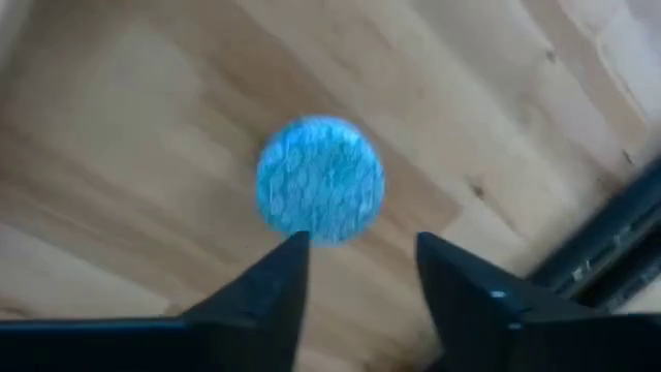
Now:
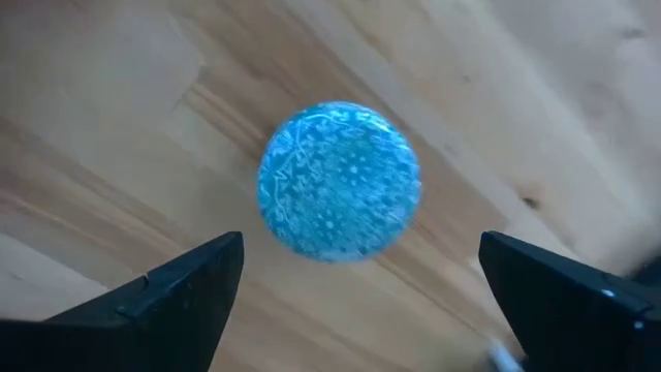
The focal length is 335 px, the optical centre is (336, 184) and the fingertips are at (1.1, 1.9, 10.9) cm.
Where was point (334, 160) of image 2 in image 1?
[316, 167]
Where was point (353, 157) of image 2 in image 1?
[330, 163]
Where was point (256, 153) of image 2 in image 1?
[248, 158]
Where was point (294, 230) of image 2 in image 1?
[286, 223]
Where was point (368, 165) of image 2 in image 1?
[342, 170]
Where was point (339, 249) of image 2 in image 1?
[321, 236]
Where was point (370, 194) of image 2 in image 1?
[345, 192]
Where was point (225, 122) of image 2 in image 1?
[222, 134]
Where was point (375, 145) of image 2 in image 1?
[347, 154]
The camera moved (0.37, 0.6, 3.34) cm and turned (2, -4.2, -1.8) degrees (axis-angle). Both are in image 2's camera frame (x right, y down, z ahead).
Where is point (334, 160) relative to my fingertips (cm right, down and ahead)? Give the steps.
Match in image 1: (316, 167)
Lens distortion: small
Without the rotation = (316, 167) rotated by (-2, 4.2, 1.8) degrees = (341, 178)
Disparity in y = 178 - 160 = 18 px
Pixels from centre = 178 - 184 = -6 px
Depth = (focal length × move down - pixels from centre × move ahead) / disparity = (335 × 0.6 - (-6) × 3.34) / 18 = (201 - (-20.04)) / 18 = 221.04 / 18 = 12.3 cm
Right of the camera = (x - centre x) × depth / focal length = (334 - 336) × 12.3 / 335 = -0.1 cm
Down from the camera = (y - centre y) × depth / focal length = (160 - 184) × 12.3 / 335 = -0.9 cm
From the fingertips = (right, down, depth) - fingertips = (-0.1, -0.9, 12.3) - (1.1, 1.9, 10.9) = (-1.2, -2.8, 1.4) cm
Would closing now pinch that exact spot? no
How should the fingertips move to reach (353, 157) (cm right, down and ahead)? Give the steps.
Match in image 1: (330, 163)
Lens distortion: small
Without the rotation = (330, 163) rotated by (-2, 4.2, 1.8) degrees = (355, 175)
Disparity in y = 175 - 157 = 18 px
Pixels from centre = 175 - 184 = -9 px
Depth = (focal length × move down - pixels from centre × move ahead) / disparity = (335 × 0.6 - (-9) × 3.34) / 18 = (201 - (-30.06)) / 18 = 231.06 / 18 = 12.8 cm
Right of the camera = (x - centre x) × depth / focal length = (353 - 336) × 12.8 / 335 = 0.6 cm
Down from the camera = (y - centre y) × depth / focal length = (157 - 184) × 12.8 / 335 = -1.0 cm
From the fingertips = (right, down, depth) - fingertips = (0.6, -1.0, 12.8) - (1.1, 1.9, 10.9) = (-0.5, -2.9, 1.9) cm
Would closing now pinch that exact spot? no
